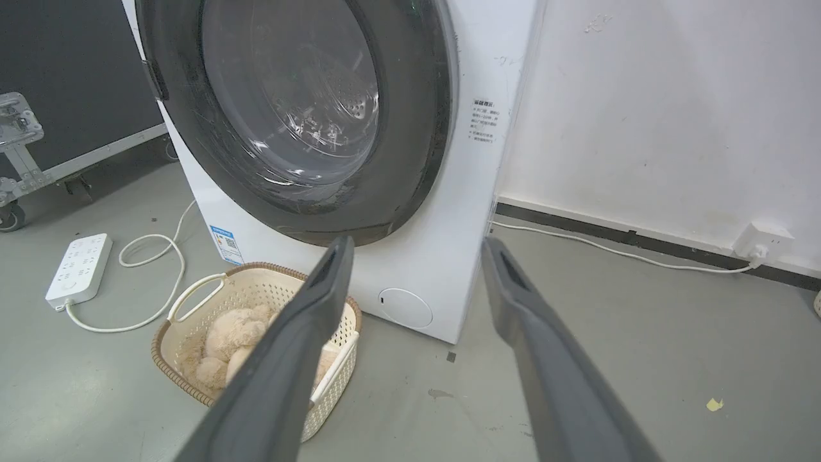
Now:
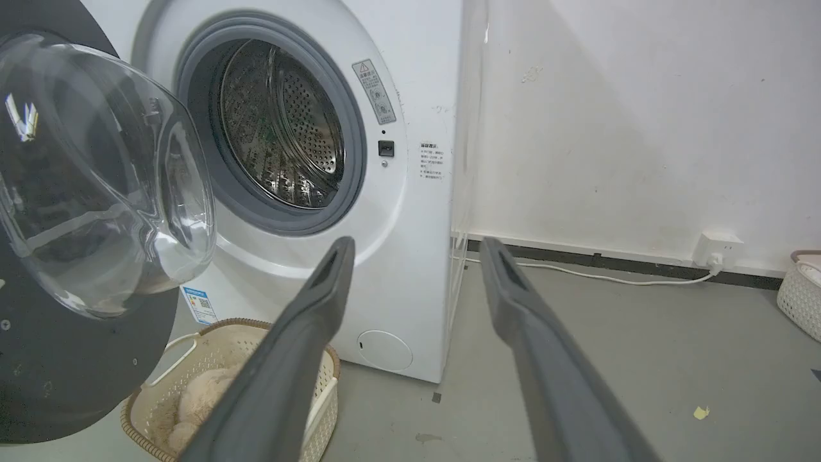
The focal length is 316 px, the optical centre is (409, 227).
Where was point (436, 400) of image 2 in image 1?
[451, 359]
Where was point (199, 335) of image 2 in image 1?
[225, 275]
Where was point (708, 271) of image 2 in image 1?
[748, 262]
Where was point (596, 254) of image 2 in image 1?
[631, 231]
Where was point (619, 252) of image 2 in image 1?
[656, 232]
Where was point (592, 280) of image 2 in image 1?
[622, 257]
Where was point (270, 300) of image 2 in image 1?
[293, 244]
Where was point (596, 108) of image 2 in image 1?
[666, 71]
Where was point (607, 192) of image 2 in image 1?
[657, 167]
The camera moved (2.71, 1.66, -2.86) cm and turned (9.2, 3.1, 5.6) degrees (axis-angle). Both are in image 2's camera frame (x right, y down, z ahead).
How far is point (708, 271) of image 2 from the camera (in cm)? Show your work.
Same point in image 1: (748, 262)
Lens distortion: too large to triangulate
Depth by eye ≈ 87.0 cm
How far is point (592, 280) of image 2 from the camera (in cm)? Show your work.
Same point in image 1: (622, 257)
Lens distortion: small
Corrected for the turn = (622, 257) rotated by (-9.2, -3.1, -5.6) degrees = (607, 287)
Disparity in x = 607 - 592 = 15 px
Pixels from centre = 607 - 409 = 198 px
Depth = (focal length * move right - pixels from centre * move ahead) / disparity = (316 * 2.71 - 198 * (-2.86)) / 15 = (856.36 - (-566.28)) / 15 = 1422.64 / 15 = 94.8 cm
